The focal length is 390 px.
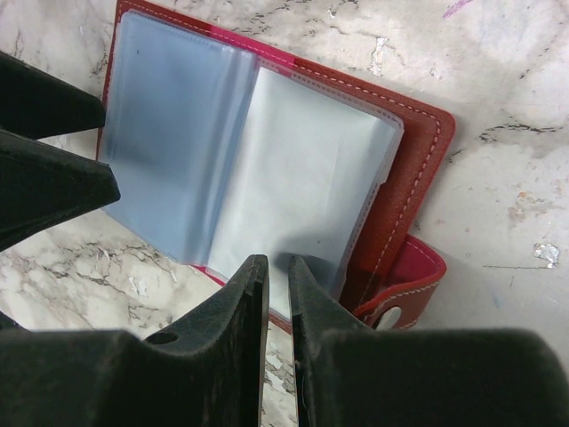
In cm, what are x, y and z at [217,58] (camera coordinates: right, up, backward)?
(-2.5, 5.9, -14.6)

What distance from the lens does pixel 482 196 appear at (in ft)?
0.38

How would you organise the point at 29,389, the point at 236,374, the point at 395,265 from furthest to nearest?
1. the point at 395,265
2. the point at 236,374
3. the point at 29,389

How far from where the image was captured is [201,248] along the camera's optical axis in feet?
0.57

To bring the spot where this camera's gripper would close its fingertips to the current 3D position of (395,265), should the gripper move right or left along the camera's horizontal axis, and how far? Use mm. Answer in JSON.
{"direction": "right", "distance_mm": 41}

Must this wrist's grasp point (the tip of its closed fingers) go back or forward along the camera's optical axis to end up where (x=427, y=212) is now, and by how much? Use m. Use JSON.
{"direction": "back", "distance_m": 0.023}

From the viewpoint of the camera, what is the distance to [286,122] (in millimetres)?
139

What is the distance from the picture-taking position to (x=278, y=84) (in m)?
0.14

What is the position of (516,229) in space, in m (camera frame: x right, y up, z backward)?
(0.070, -0.005, -0.113)

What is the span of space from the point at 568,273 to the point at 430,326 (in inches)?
1.78

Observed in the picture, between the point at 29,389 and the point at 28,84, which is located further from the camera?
the point at 28,84

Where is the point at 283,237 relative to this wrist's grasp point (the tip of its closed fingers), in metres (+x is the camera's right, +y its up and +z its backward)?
(0.002, 0.010, -0.001)

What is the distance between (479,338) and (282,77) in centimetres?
12.2

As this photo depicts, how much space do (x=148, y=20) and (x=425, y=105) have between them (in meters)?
0.12

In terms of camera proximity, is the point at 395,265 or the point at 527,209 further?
the point at 395,265

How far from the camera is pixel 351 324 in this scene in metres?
0.08

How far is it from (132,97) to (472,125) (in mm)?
139

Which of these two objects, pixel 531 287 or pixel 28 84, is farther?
pixel 28 84

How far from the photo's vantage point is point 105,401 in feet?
0.10

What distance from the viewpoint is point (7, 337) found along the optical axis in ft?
0.11

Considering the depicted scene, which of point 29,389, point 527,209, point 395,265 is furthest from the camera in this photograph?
point 395,265

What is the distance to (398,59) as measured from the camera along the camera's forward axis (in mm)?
121

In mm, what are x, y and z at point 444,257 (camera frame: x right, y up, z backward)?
(53, -15, -126)

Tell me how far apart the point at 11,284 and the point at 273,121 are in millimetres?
279

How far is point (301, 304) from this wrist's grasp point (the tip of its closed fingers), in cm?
5.5

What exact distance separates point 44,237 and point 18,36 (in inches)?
4.91

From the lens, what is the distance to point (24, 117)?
0.17m
